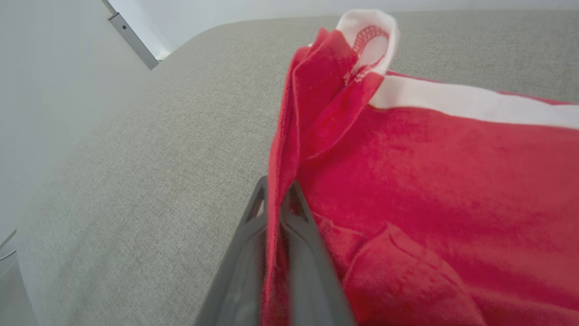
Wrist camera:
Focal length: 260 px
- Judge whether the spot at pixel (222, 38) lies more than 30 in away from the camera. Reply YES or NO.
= NO.
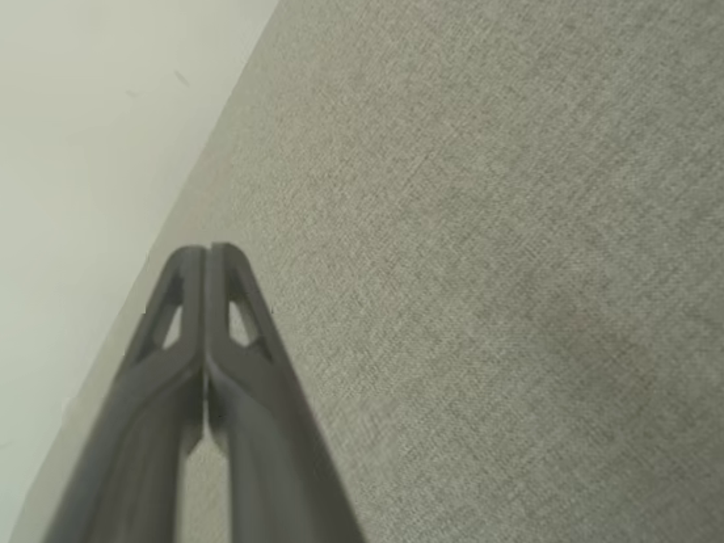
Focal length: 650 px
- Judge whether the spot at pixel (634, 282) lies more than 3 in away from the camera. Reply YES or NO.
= YES.
